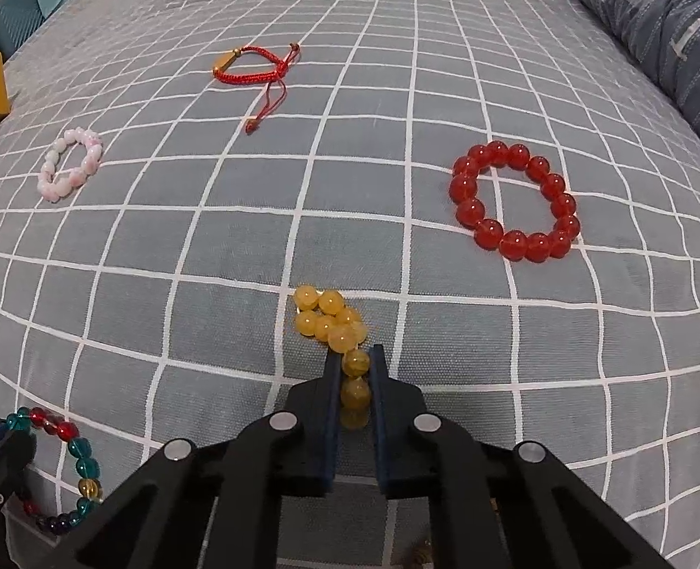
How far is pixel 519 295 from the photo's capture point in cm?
13.7

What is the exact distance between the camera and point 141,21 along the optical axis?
0.33m

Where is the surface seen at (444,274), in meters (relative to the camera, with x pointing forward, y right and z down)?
(0.141, 0.040, -0.004)

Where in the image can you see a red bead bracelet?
(515,202)

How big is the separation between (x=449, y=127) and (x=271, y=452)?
0.19 metres

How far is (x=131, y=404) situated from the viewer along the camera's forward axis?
0.370ft

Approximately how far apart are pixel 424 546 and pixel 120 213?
0.21 m

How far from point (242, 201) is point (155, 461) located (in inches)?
4.85

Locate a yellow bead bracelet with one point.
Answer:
[331,320]

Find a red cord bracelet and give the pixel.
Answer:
(256, 64)

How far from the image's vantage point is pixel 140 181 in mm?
160

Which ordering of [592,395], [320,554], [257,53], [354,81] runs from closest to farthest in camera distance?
[320,554]
[592,395]
[354,81]
[257,53]

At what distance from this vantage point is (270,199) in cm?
15.4

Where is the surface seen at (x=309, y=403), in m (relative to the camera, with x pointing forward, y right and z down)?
(0.090, -0.011, 0.033)

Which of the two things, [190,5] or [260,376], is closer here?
[260,376]

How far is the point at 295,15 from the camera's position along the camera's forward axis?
11.06 inches

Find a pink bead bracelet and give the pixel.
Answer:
[72,163]

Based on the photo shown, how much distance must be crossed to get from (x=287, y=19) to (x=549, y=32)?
35.1 cm

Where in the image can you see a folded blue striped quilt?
[679, 26]

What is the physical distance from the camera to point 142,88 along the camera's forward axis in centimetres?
21.4

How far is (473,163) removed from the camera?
16.2 cm

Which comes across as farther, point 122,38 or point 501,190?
point 122,38
